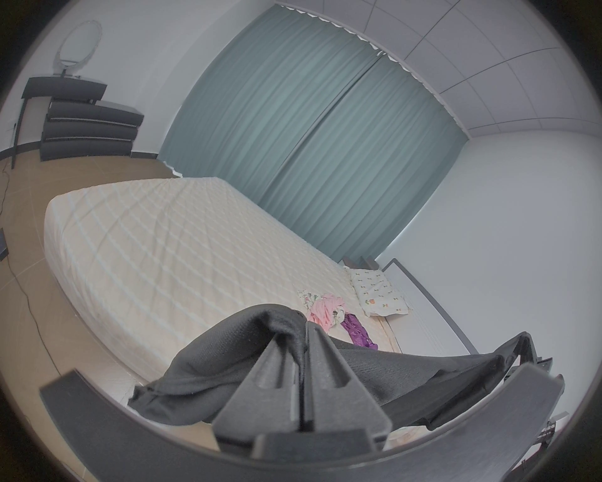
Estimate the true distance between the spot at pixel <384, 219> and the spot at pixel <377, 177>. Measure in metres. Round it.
0.5 m

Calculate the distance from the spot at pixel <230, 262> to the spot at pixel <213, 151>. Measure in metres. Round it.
1.7 m

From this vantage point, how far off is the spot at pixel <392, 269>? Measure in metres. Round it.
1.6 m

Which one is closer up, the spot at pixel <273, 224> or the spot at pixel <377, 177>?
The spot at pixel <273, 224>

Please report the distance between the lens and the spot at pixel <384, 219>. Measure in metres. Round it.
1.9 m

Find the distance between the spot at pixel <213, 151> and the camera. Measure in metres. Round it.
1.7 m

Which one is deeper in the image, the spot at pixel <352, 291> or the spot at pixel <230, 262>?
The spot at pixel <352, 291>

